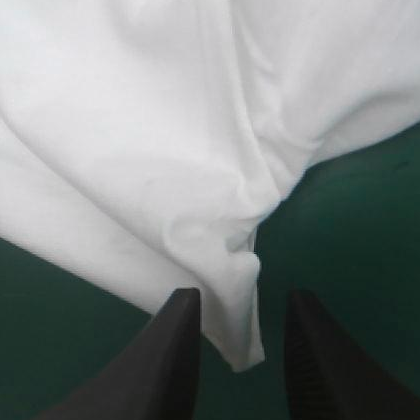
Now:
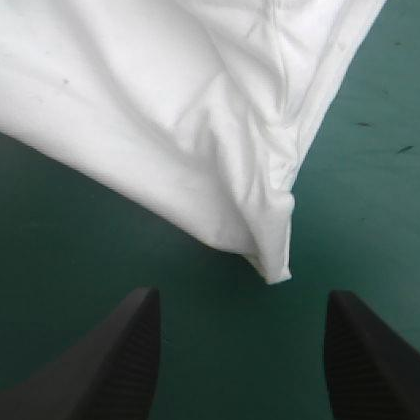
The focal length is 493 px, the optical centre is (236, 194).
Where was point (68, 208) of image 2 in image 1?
[18, 275]
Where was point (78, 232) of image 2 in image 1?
[32, 300]
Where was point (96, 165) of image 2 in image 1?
[21, 234]
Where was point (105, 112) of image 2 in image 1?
[26, 170]
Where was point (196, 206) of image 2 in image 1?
[135, 270]
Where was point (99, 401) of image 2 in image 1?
on the gripper
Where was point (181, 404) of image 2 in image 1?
out of view
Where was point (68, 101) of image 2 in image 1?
out of view
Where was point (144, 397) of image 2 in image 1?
on the gripper
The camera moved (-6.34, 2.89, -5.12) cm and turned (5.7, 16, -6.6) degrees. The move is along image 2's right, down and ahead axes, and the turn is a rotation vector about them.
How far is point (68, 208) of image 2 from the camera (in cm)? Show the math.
Match in image 1: (18, 275)
Lens distortion: small
Without the rotation = (18, 275) rotated by (-5.7, -16, 6.6) degrees = (-197, 307)
Disparity in x = -197 − 68 = -265 px
Pixels from centre = -197 − 236 = -433 px
Depth = (focal length × move right − pixels from centre × move ahead) ÷ disparity = (493 × (-6.34) − (-433) × (-5.12)) ÷ (-265) = (-3125.62 − 2216.96) ÷ (-265) = -5342.58 ÷ (-265) = 20.2 cm
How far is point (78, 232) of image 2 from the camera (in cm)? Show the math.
Match in image 1: (32, 300)
Lens distortion: small
Without the rotation = (32, 300) rotated by (-5.7, -16, 6.6) degrees = (-183, 339)
Disparity in x = -183 − 78 = -261 px
Pixels from centre = -183 − 236 = -419 px
Depth = (focal length × move right − pixels from centre × move ahead) ÷ disparity = (493 × (-6.34) − (-419) × (-5.12)) ÷ (-261) = (-3125.62 − 2145.28) ÷ (-261) = -5270.9 ÷ (-261) = 20.2 cm
